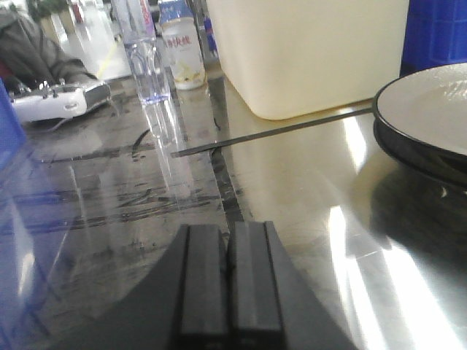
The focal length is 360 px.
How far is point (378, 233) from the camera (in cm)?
29.5
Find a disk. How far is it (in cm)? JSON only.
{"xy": [430, 109], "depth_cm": 35.2}
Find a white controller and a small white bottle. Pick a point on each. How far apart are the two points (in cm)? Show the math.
White controller: pixel (59, 98), depth ≈ 60.8 cm
Small white bottle: pixel (181, 51), depth ≈ 67.1 cm
Difference in the image plane ≈ 21.9 cm
Depth difference = 67.1 − 60.8 = 6.3 cm
Straight-line distance = √(difference in the image plane² + depth difference²) = √(21.9² + 6.3²) = 22.8 cm
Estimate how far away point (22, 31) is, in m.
1.20
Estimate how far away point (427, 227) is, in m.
0.29
